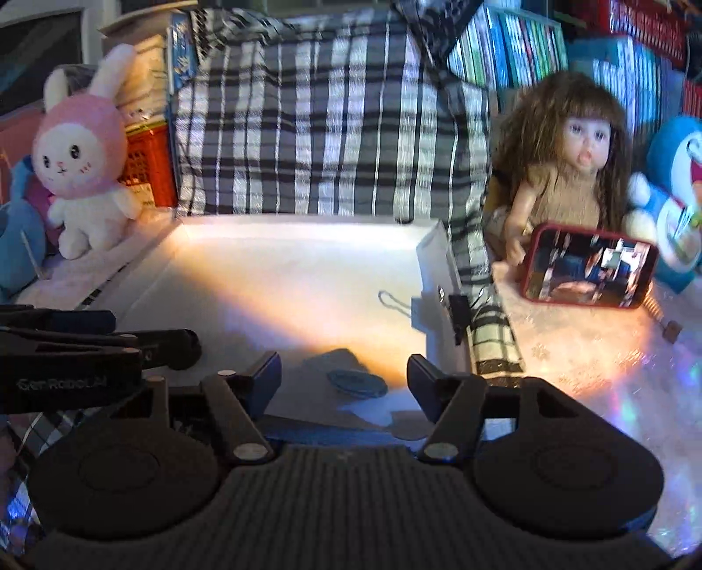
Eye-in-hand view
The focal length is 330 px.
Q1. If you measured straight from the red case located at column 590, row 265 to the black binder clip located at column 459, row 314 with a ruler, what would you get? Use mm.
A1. About 162 mm, straight-line.

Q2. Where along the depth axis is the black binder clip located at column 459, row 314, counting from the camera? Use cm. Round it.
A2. The depth is 22 cm.

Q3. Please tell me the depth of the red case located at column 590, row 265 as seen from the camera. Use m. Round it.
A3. Somewhere near 0.25 m.

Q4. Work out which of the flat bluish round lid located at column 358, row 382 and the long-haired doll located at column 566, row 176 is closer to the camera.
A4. I'd say the flat bluish round lid.

